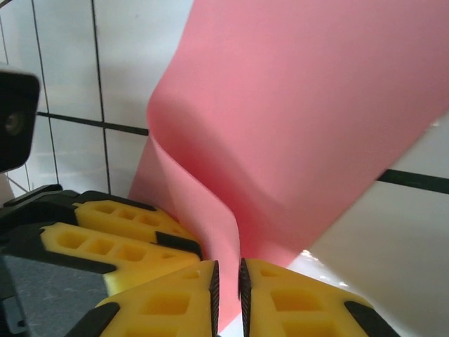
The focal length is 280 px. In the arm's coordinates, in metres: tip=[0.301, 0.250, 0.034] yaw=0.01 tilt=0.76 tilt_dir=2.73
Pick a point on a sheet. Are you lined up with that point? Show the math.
Sheet: at (316, 126)
Spot straight below the gripper: (269, 249)
Error right in the picture ≈ 0.018 m
Error up in the picture ≈ 0.048 m
Picture right, in the arm's axes = (cos(yaw), sin(yaw)) = (cos(0.01), sin(0.01)) = (1.000, 0.010)
Picture up, in the arm's axes = (-sin(yaw), cos(yaw)) = (-0.010, 1.000)
Move = error right * picture right + error up * picture up = 0.018 * (1.000, 0.010) + 0.048 * (-0.010, 1.000) = (0.018, 0.048) m
New position = tip + move = (0.301, 0.250) + (0.018, 0.048) = (0.319, 0.298) m
Length of the move = sqrt(0.018^2 + 0.048^2) = 0.051 m
Lined up (within 0.02 m)? 0.051 >= 0.02, so no
